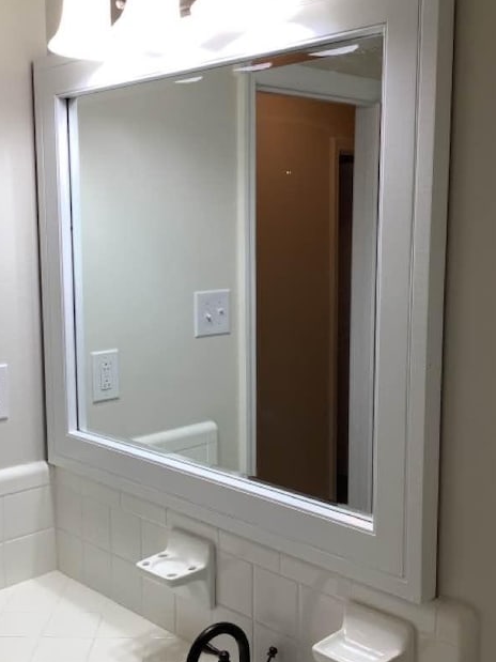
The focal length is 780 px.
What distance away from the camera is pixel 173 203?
5.41ft

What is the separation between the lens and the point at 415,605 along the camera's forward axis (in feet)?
3.55

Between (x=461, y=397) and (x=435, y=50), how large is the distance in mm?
441

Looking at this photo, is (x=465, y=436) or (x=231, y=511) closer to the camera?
(x=465, y=436)

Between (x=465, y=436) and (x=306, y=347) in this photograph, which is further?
(x=306, y=347)

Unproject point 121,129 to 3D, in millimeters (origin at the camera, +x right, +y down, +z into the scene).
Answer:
(-262, -415, 1595)

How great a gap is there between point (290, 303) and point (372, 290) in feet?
1.06

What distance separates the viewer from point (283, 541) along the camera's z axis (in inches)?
48.0

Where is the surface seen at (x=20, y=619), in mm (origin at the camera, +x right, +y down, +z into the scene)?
(-446, 567, 1507)

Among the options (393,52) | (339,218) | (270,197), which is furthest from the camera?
(270,197)

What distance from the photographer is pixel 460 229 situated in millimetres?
1007

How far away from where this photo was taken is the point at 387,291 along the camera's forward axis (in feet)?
3.47

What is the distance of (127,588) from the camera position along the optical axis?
1.55m

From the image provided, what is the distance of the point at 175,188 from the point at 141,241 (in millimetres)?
134

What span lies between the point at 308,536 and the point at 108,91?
0.91m

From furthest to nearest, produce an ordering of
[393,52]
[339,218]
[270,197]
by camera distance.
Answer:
1. [270,197]
2. [339,218]
3. [393,52]

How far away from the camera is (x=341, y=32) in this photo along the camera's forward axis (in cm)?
106

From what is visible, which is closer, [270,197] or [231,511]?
[231,511]

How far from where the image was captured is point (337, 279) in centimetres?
128

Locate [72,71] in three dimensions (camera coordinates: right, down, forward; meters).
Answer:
(-0.34, -0.50, 1.49)

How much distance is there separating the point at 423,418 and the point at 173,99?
0.84m

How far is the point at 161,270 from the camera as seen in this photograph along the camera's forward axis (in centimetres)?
167

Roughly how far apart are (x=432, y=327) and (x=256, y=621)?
0.61 metres
